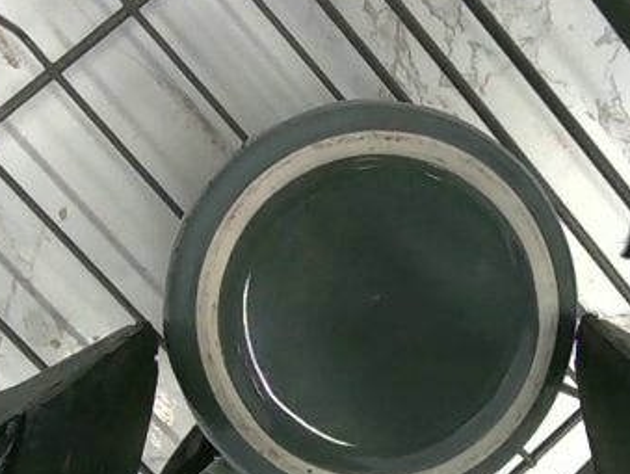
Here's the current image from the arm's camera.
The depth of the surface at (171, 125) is 24cm.
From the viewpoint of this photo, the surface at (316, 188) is 14cm away.
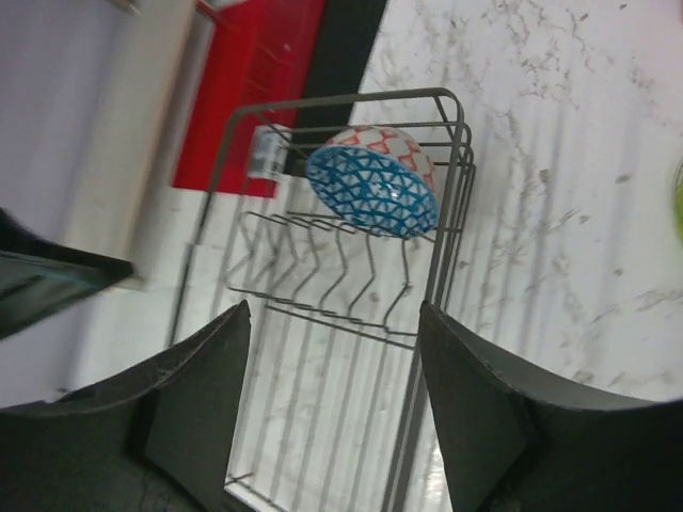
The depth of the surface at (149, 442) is 7cm.
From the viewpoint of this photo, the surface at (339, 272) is 45cm away.
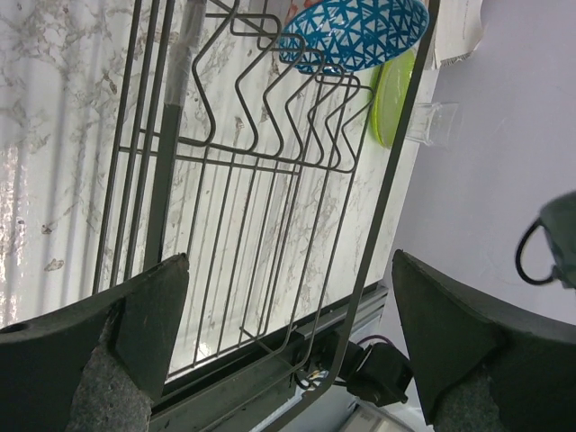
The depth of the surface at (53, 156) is 21cm.
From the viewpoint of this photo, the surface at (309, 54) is 32cm away.
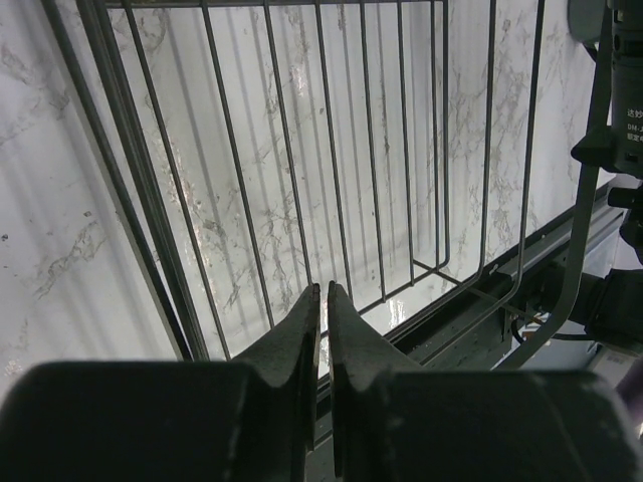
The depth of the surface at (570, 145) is 48cm.
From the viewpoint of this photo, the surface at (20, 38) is 15cm away.
